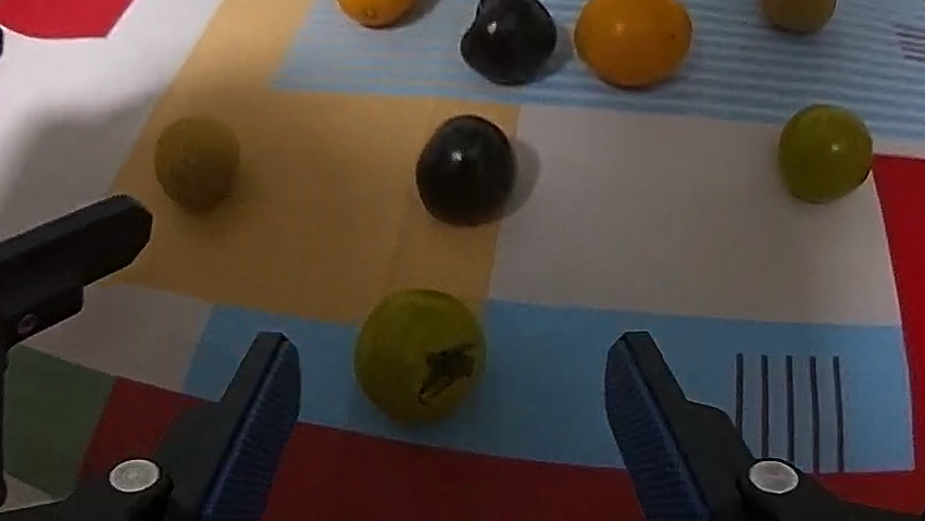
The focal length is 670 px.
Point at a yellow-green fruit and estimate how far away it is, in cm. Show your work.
Position in the image: (198, 156)
Endpoints: (185, 209), (204, 117)
Span in the image = √((204 - 185)² + (209 - 117)²) = 94 px
Real span ≈ 2.7 cm
Depth = focal length × real span / span in the image = 670 × 2.7 / 94 = 19.2 cm
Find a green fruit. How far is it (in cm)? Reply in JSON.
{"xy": [825, 146], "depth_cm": 15.7}
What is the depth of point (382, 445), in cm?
14.3
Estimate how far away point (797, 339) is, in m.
0.147
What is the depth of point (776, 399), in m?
0.138
